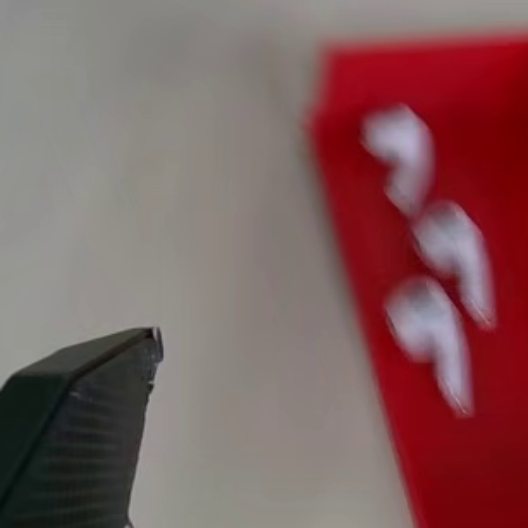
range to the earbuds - 22.1 cm
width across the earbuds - 1.8 cm
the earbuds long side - 4.5 cm
